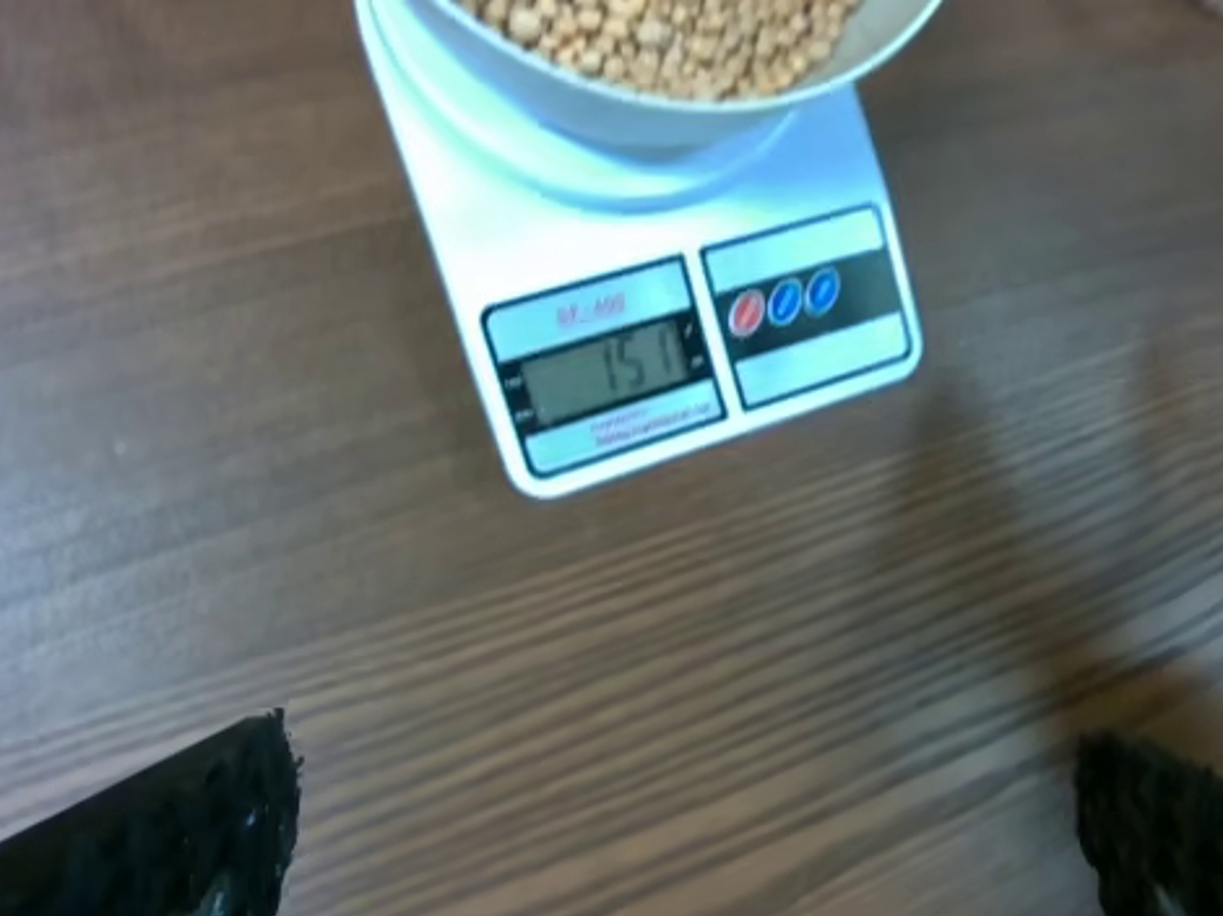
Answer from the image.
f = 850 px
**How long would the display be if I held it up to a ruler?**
5.0 centimetres

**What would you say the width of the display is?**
2.0 centimetres

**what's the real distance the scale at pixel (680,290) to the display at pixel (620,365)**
3.2 centimetres

